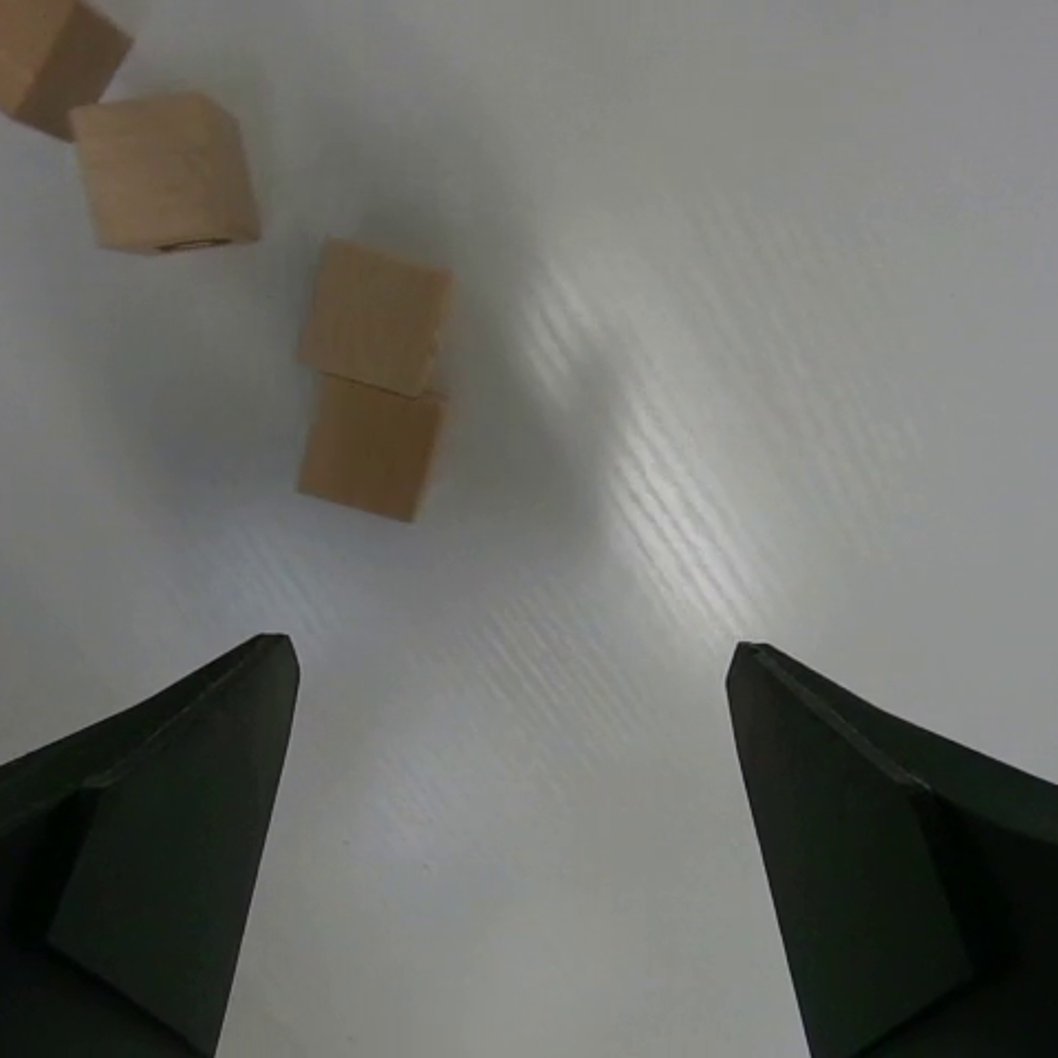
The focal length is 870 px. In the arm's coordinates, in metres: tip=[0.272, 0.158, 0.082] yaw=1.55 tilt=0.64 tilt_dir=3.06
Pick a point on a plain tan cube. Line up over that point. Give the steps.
Plain tan cube: pixel (164, 166)
Going straight down, the gripper lands at: (490, 544)
Offset right in the image ≈ -0.072 m
Offset up in the image ≈ 0.093 m
Image right, in the arm's axes = (cos(yaw), sin(yaw)) = (cos(1.55), sin(1.55)) = (0.021, 1.000)
Image up, in the arm's axes = (-sin(yaw), cos(yaw)) = (-1.000, 0.021)
Move = offset right · image right + offset up · image up = -0.072 · (0.021, 1.000) + 0.093 · (-1.000, 0.021) = (-0.095, -0.070) m
Goal = tip + move = (0.272, 0.158) + (-0.095, -0.070) = (0.177, 0.088) m
Distance to move = √((-0.095)² + (-0.070)²) = 0.118 m
Lined up to begin with (within 0.02 m)? 0.118 ≥ 0.02, so no
